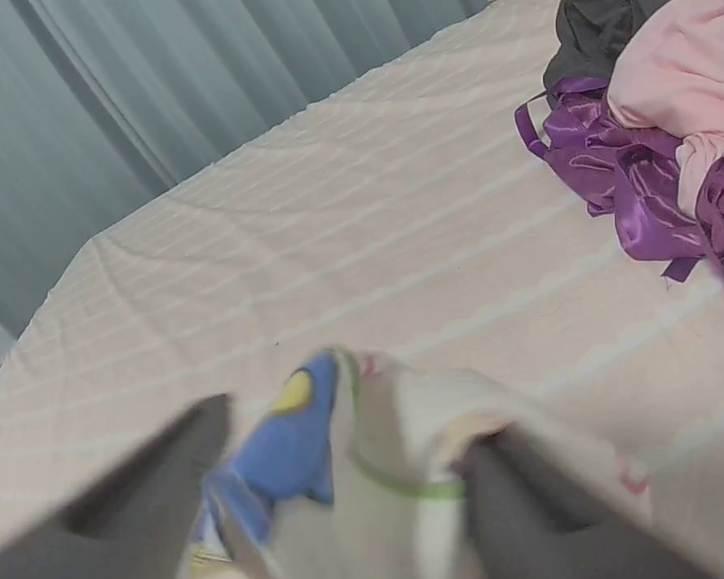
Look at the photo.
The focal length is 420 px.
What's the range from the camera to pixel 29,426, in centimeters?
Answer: The camera is 57.6 cm from pixel 29,426.
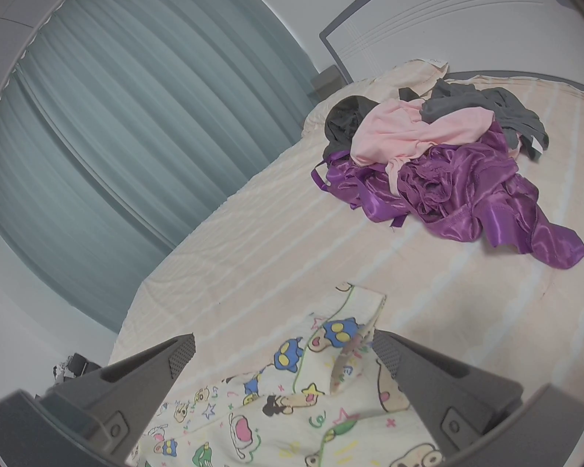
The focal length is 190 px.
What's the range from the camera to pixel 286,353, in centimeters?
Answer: The camera is 18.0 cm from pixel 286,353.
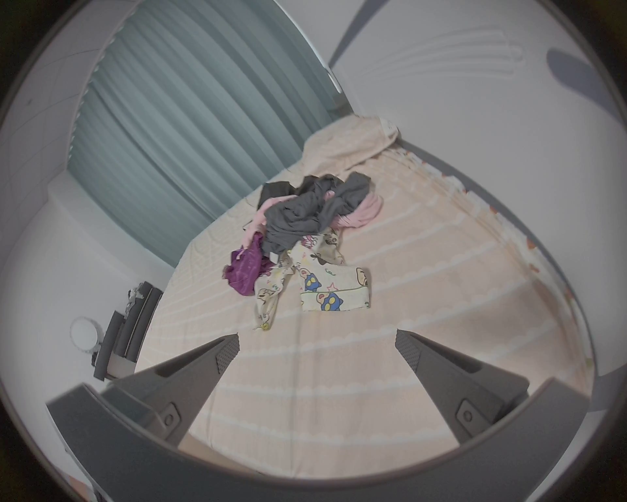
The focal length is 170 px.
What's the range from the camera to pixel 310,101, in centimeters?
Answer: The camera is 110.7 cm from pixel 310,101.
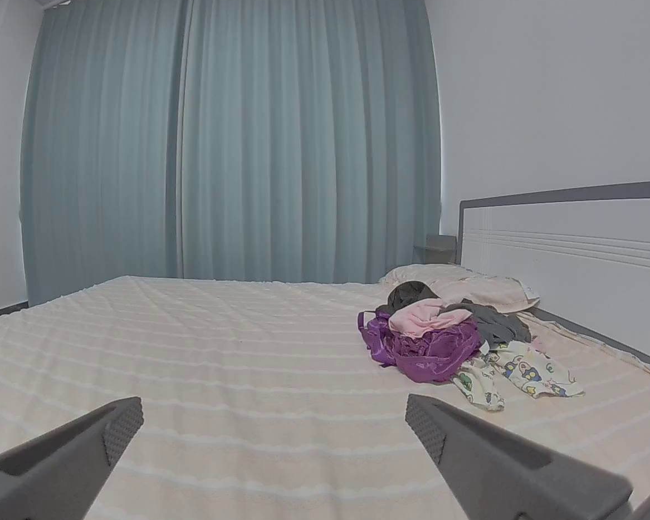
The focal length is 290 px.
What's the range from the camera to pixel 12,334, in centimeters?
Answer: The camera is 51.6 cm from pixel 12,334.
